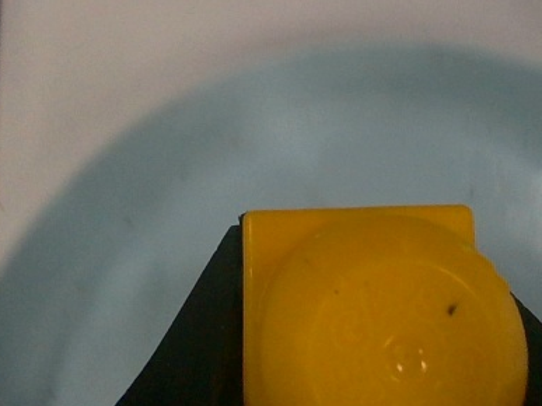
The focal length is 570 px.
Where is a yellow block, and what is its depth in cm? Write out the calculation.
Position in the image: (387, 333)
Opposite edges: (243, 327), (521, 324)
Size in the image = sqrt((521 - 243)^2 + (327 - 324)^2) = 278 px
True size ≈ 3.3 cm
Distance = focal length * true size / size in the image = 570 * 3.3 / 278 = 6.8 cm
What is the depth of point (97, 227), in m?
0.132
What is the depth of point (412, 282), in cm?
6.5
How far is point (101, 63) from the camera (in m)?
0.160
